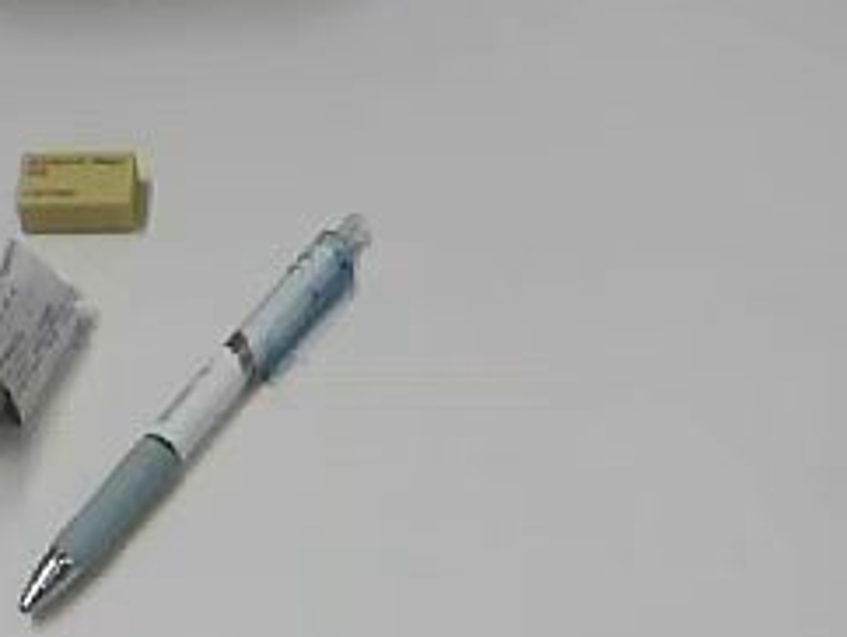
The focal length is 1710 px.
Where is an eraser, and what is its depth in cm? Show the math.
Position in the image: (75, 190)
Opposite edges: (19, 192), (145, 192)
Span in pixels = 145 - 19 = 126 px
Real span ≈ 3.5 cm
Distance = focal length * real span / span in pixels = 1710 * 3.5 / 126 = 47.5 cm
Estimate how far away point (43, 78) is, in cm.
51.0
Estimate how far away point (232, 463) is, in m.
0.420
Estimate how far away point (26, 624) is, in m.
0.394
